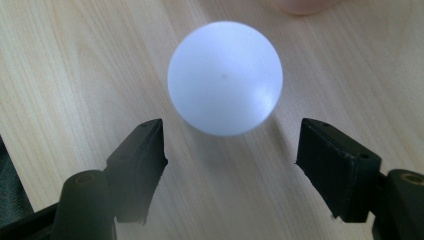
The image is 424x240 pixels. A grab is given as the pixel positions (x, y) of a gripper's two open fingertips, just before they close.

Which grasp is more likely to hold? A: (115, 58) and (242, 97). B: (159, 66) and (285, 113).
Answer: B

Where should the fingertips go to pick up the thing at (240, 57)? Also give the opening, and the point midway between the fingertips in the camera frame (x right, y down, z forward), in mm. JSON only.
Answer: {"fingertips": [[158, 76], [287, 96]], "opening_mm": 72, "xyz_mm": [6, -18, 120]}

